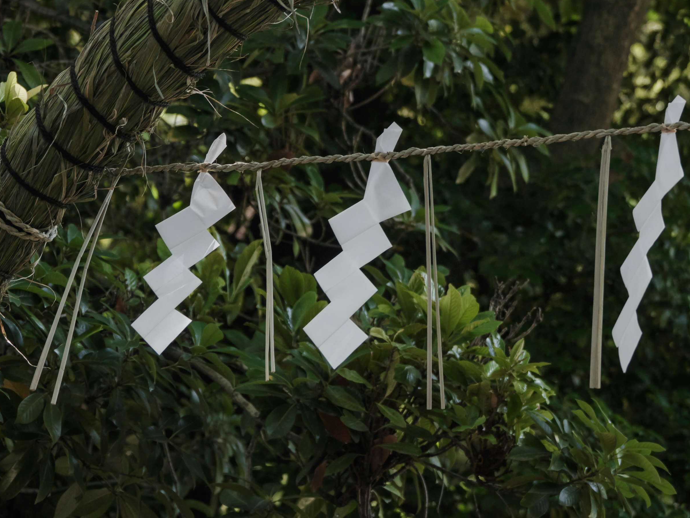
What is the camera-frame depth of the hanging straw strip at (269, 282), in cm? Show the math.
Opposite edges: (261, 170), (271, 378)
True size parallel to the image plane ~ 32.4 cm
Apparent size = sqrt((271 - 261)**2 + (378 - 170)**2) = 208 px
Focal length ~ 3040 px
Distance = focal length * true size / apparent size = 3040 * 32.4 / 208 = 473.5 cm
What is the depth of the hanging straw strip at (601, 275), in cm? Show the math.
Opposite edges: (606, 136), (593, 388)
True size parallel to the image plane ~ 38.3 cm
Apparent size = sqrt((606 - 593)**2 + (388 - 136)**2) = 252 px
Distance = focal length * true size / apparent size = 3040 * 38.3 / 252 = 462.0 cm
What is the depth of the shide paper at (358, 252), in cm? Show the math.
Opposite edges: (400, 127), (321, 353)
True size parallel to the image plane ~ 37.0 cm
Apparent size = sqrt((400 - 321)**2 + (353 - 127)**2) = 239 px
Distance = focal length * true size / apparent size = 3040 * 37.0 / 239 = 470.6 cm
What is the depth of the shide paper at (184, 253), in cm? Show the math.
Opposite edges: (226, 137), (146, 341)
True size parallel to the image plane ~ 34.6 cm
Apparent size = sqrt((226 - 146)**2 + (341 - 137)**2) = 219 px
Distance = focal length * true size / apparent size = 3040 * 34.6 / 219 = 480.3 cm
